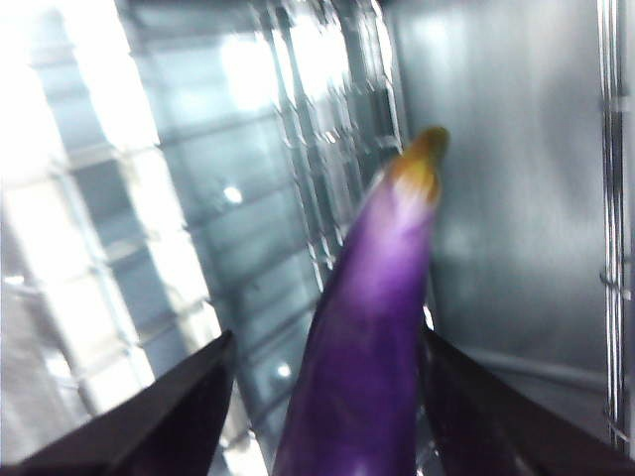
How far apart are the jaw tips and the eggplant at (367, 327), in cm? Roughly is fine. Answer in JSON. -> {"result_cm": 2}
